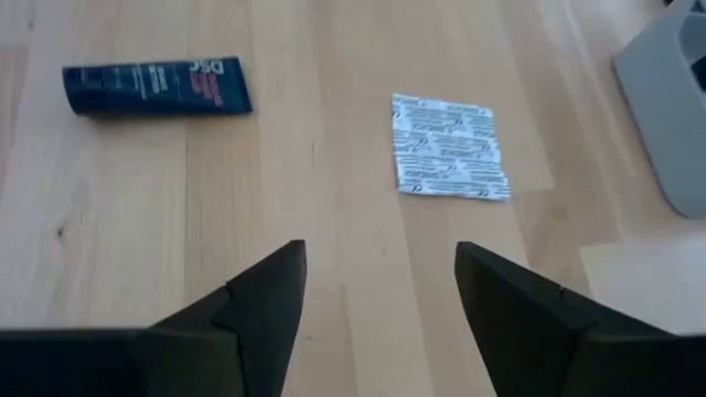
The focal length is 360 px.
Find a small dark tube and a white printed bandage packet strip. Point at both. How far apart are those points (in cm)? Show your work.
Small dark tube: at (182, 87), depth ≈ 22.7 cm
White printed bandage packet strip: at (447, 149), depth ≈ 27.9 cm
Difference in the image plane ≈ 18.5 cm
Depth difference = 27.9 − 22.7 = 5.2 cm
Distance = √(difference in the image plane² + depth difference²) = √(18.5² + 5.2²) = 19.2 cm
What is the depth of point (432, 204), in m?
0.26
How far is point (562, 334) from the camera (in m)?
0.06
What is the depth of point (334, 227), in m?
0.24
